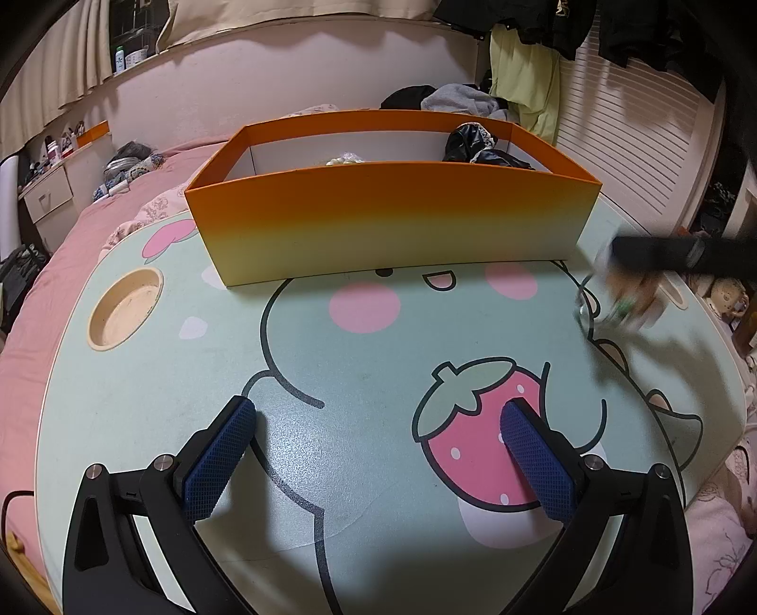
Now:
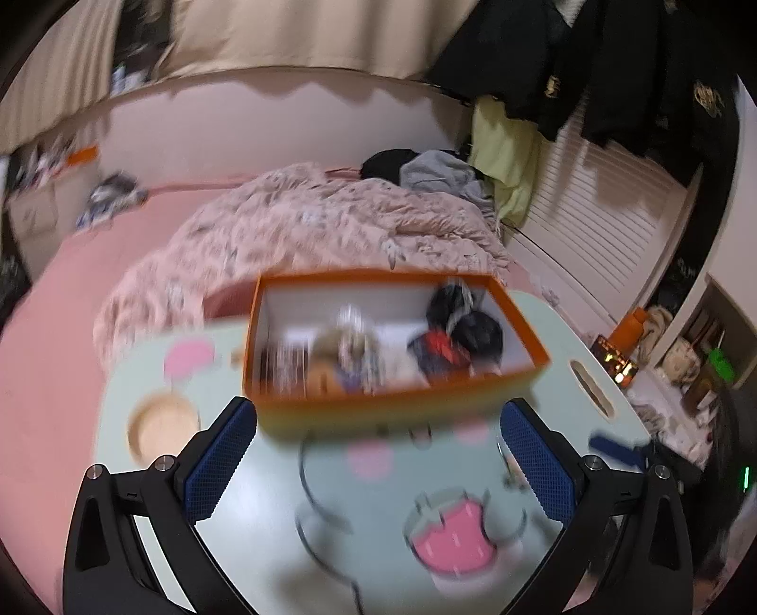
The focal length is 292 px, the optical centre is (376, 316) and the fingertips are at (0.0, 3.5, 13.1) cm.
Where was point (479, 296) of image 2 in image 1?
[504, 146]
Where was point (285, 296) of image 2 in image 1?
[271, 146]
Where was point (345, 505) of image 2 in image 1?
[322, 374]
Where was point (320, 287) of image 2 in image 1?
[312, 136]
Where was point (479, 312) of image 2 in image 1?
[503, 153]
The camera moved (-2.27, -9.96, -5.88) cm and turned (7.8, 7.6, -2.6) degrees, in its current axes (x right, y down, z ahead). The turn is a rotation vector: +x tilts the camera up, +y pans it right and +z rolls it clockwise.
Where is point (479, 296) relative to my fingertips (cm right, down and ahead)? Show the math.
In image 1: (504, 146)
Lens distortion: too large to triangulate
Estimated depth ≈ 32.8 cm
Right of the camera ≈ 12.1 cm
Down from the camera ≈ -2.3 cm
From the fingertips = (right, down, depth) − fingertips = (12.1, -2.3, 32.8) − (0.0, 3.5, 13.1) = (12.1, -5.8, 19.7) cm
Between the fingers? no
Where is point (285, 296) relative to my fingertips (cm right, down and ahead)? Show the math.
In image 1: (271, 146)
Lens distortion: too large to triangulate
Estimated depth ≈ 27.7 cm
Right of the camera ≈ -9.0 cm
Down from the camera ≈ -1.9 cm
From the fingertips = (right, down, depth) − fingertips = (-9.0, -1.9, 27.7) − (0.0, 3.5, 13.1) = (-9.0, -5.4, 14.6) cm
Between the fingers? no
